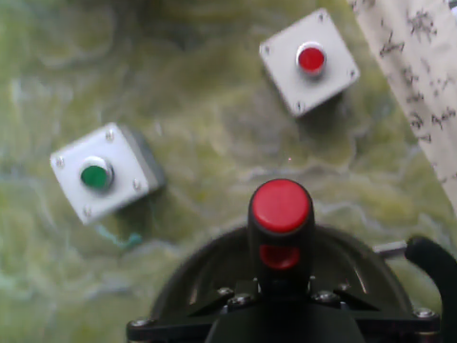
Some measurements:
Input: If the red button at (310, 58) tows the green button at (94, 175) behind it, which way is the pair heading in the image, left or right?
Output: right
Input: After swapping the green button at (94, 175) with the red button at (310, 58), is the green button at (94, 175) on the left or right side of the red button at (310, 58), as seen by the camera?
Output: right
